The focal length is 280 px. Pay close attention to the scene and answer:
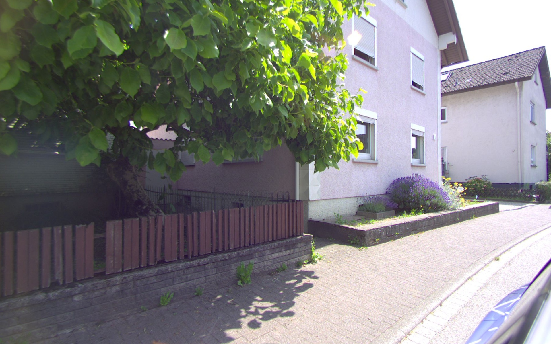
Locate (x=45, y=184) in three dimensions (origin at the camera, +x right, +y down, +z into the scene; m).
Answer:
(-5.86, 0.39, 7.38)

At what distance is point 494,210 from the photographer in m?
9.87

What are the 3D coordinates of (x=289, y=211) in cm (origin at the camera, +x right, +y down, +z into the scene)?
(43, 98, 672)

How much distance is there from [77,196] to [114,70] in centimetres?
727

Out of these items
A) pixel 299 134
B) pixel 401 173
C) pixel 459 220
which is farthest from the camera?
pixel 401 173

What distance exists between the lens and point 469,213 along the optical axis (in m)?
8.51

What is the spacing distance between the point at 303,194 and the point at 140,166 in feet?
12.8

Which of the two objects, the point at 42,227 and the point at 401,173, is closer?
the point at 42,227

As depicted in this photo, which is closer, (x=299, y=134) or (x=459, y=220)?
(x=299, y=134)

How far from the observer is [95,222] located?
7.15 m

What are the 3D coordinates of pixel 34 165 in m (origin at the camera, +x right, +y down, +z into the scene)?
(-5.98, -0.08, 7.18)

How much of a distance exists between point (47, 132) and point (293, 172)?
4680 mm

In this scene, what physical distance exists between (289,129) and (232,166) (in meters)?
5.13

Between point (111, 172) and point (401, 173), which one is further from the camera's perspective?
point (401, 173)

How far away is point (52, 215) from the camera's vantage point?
6.41 metres

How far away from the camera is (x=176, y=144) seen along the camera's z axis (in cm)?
371

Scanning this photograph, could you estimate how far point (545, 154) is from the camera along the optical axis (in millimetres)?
20510

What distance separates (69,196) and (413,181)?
9715mm

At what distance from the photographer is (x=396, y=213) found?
8.12 metres

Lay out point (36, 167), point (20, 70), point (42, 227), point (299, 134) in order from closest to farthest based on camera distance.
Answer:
point (20, 70), point (299, 134), point (42, 227), point (36, 167)

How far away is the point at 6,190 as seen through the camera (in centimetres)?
666

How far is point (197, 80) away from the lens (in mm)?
2345

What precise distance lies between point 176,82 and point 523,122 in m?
21.0
